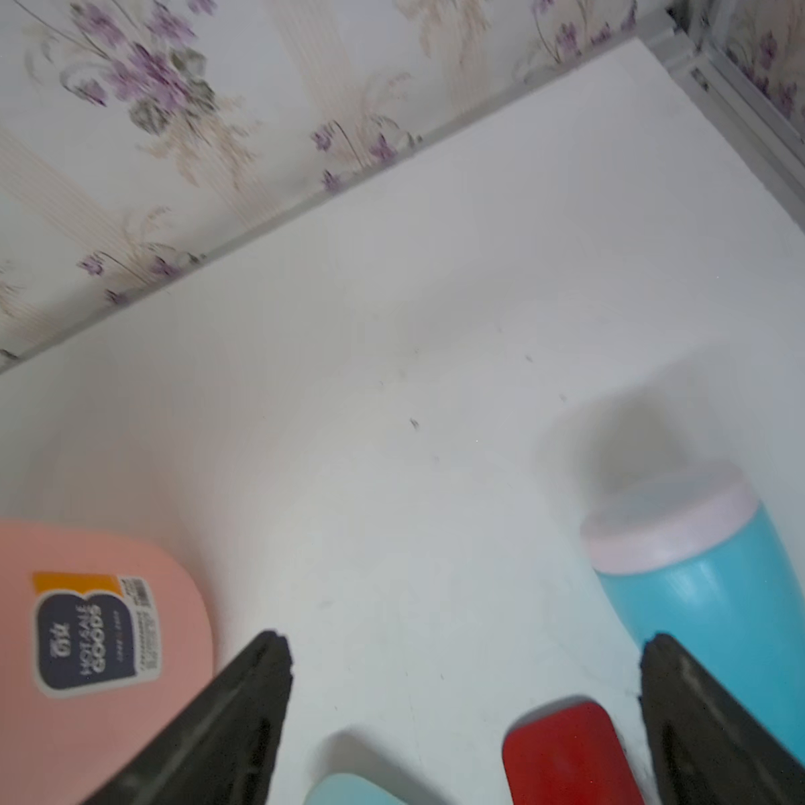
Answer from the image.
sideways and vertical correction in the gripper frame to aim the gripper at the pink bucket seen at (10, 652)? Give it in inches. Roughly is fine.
Left: 7 inches, down: 3 inches.

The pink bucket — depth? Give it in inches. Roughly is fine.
7 inches.

